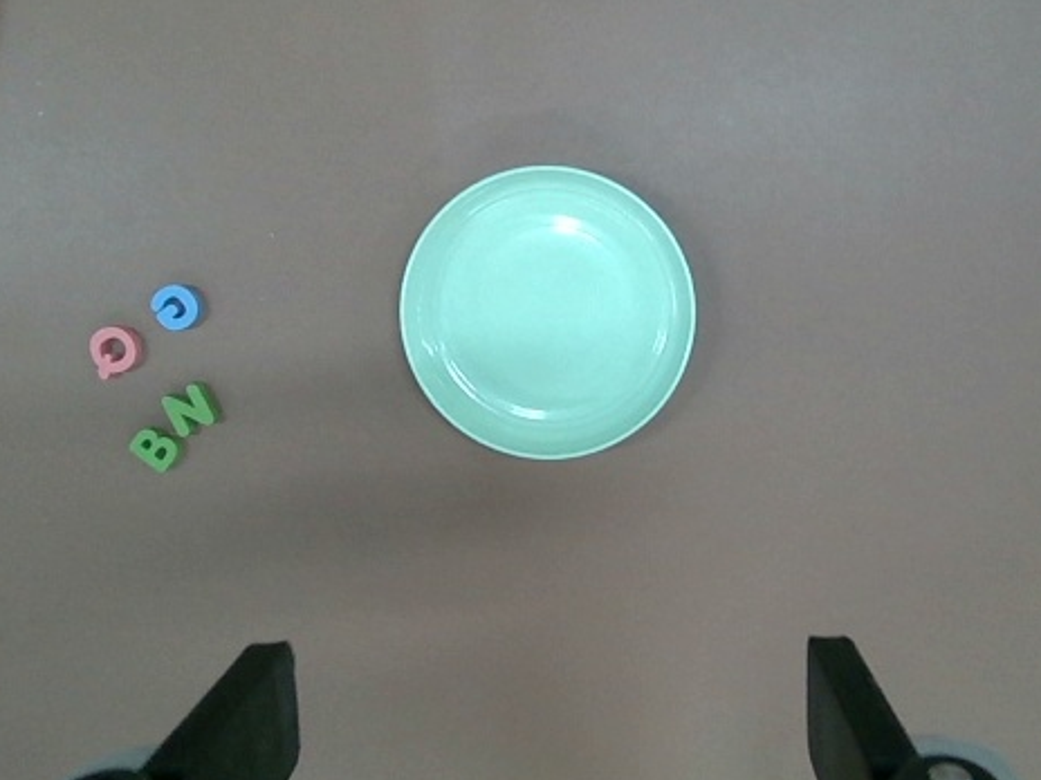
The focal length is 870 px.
width (the pale green round plastic plate at pixel 546,301):
7.8in
depth at the pale green round plastic plate at pixel 546,301:
23.8in
